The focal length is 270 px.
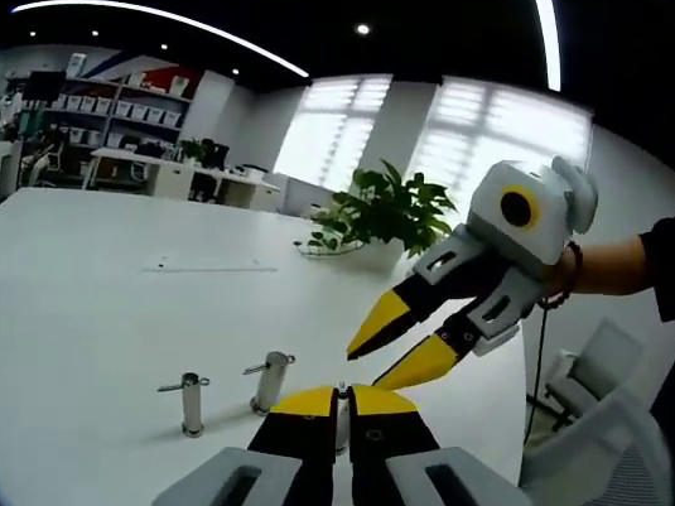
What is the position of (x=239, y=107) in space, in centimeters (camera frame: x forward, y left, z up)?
(484.6, 208.6, 313.4)

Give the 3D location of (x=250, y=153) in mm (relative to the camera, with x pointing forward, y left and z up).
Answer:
(4958, 1750, 2037)

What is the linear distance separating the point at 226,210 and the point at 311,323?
76.9cm

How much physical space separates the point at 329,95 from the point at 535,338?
4343mm

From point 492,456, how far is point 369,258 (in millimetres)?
697

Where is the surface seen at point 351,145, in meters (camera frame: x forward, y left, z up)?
(3.430, -0.187, 1.459)

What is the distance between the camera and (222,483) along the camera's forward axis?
40 mm

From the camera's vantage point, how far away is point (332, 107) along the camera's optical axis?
12.365ft

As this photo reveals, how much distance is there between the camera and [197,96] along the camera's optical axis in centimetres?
402.9

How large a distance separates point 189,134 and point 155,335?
5300 mm

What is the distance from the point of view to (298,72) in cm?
371.7

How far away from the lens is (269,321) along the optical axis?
1.206ft

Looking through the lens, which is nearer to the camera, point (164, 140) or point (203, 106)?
point (164, 140)

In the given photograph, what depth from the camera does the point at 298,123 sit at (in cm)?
424.7

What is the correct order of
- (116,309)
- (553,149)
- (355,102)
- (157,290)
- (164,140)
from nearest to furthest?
(116,309)
(157,290)
(553,149)
(355,102)
(164,140)

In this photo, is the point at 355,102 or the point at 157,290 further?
the point at 355,102

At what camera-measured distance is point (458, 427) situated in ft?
0.846

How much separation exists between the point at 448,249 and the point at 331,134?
394.7 centimetres

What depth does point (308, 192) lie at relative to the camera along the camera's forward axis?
1.798 metres

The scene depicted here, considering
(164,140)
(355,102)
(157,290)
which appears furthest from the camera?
(164,140)

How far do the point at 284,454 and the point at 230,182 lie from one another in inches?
157.66

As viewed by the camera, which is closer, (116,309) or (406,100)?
(116,309)

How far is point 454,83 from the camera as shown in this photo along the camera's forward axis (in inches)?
96.57
